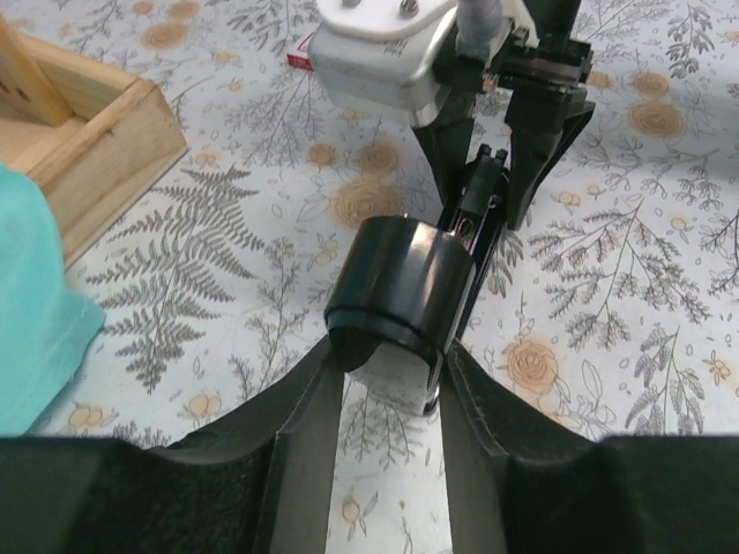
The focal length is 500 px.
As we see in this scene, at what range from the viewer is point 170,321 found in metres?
0.282

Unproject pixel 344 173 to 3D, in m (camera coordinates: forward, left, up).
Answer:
(0.335, 0.016, 0.069)

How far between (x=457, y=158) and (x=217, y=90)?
221 mm

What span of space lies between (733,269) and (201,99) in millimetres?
381

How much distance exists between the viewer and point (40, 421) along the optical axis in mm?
256

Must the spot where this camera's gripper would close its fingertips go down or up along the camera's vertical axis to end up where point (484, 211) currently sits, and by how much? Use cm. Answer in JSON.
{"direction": "up", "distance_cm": 5.5}

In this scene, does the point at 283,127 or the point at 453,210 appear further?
the point at 283,127

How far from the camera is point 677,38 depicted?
0.394 m

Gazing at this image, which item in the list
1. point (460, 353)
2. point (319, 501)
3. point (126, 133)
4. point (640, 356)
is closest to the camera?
point (319, 501)

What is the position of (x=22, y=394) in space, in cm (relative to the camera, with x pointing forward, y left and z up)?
(24.4, 16.4, -5.6)

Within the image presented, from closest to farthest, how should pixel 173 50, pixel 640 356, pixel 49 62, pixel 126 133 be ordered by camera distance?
pixel 640 356 < pixel 126 133 < pixel 49 62 < pixel 173 50

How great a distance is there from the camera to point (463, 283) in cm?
12.4

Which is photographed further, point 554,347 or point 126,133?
point 126,133

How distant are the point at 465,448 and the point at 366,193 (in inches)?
9.90

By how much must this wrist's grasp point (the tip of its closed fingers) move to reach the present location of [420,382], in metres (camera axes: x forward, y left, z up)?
(-0.018, -0.006, -0.008)

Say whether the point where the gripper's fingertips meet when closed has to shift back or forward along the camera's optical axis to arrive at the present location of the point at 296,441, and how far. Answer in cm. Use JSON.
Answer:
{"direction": "back", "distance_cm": 7.3}

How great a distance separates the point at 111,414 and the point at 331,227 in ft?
0.512

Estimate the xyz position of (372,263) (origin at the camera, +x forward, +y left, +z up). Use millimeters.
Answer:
(118, -1, 3)

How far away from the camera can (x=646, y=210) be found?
0.301m

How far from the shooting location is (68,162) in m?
0.282

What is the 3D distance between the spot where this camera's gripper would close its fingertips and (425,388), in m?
0.019

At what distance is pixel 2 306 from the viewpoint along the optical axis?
0.251 metres

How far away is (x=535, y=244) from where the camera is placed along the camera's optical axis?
294 millimetres

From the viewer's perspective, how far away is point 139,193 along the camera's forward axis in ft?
1.090

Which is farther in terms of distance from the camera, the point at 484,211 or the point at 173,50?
the point at 173,50

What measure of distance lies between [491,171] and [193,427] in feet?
0.660

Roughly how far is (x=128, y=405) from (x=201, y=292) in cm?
7.1
